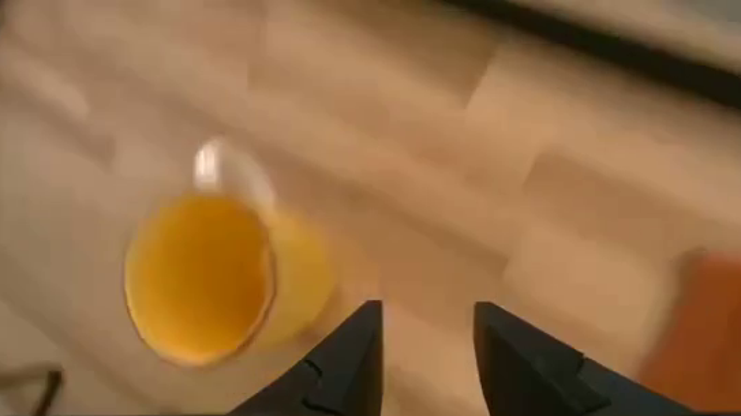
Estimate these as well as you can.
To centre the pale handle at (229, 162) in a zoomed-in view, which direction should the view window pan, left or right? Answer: left
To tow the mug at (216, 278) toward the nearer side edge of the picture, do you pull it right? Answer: no
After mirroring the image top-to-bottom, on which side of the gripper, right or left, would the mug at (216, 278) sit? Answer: left
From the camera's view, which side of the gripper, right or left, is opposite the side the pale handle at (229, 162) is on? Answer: right
